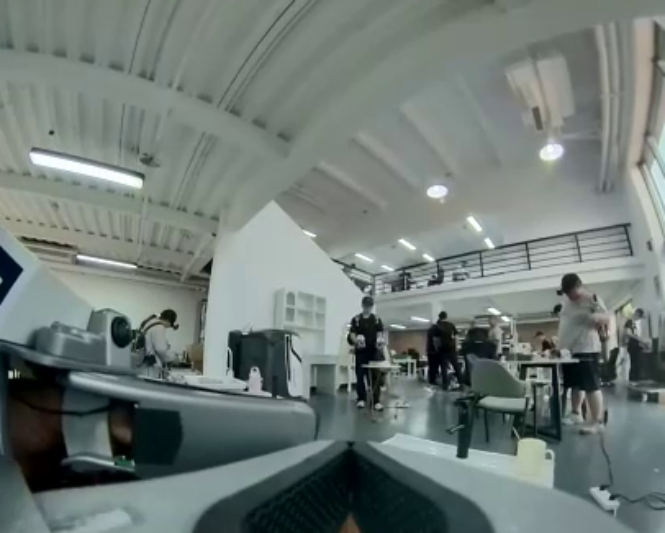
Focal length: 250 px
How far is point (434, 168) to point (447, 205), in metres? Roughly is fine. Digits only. 1.3
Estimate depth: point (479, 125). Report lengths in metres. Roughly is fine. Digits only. 4.8
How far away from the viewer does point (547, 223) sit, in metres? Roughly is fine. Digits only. 4.9
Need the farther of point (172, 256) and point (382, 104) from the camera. point (172, 256)
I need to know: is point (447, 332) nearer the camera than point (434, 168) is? Yes.
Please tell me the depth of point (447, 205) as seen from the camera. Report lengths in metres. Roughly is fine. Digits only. 7.0
